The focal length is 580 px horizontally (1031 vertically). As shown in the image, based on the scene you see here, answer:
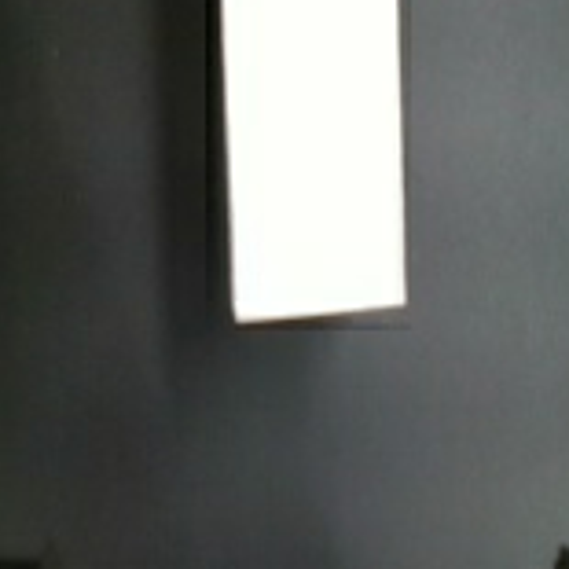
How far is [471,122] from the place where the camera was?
13.8 centimetres

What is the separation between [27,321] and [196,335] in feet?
0.120

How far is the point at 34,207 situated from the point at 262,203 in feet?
0.183

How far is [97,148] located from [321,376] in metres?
0.058

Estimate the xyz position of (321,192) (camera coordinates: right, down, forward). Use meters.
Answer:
(0.007, -0.009, 0.103)

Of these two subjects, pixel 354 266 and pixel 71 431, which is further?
pixel 71 431

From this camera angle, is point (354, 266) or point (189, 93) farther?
point (189, 93)

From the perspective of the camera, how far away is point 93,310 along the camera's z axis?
127mm

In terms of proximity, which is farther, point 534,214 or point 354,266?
point 534,214

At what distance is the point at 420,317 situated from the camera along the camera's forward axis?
136 mm

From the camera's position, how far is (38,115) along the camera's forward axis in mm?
126

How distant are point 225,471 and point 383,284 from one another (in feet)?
0.156

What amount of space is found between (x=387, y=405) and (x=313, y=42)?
0.055m

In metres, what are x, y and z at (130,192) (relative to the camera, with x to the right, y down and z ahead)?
(-0.034, -0.011, 0.128)

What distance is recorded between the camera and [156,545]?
12.9 cm

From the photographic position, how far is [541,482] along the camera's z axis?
0.140 m

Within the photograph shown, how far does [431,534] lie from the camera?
0.448ft

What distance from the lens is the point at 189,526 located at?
0.130 meters

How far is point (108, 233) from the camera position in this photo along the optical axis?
12.8 cm

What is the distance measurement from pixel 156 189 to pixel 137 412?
0.093 feet

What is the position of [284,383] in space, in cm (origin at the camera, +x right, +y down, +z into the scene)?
(0.0, 1.3, 13.2)
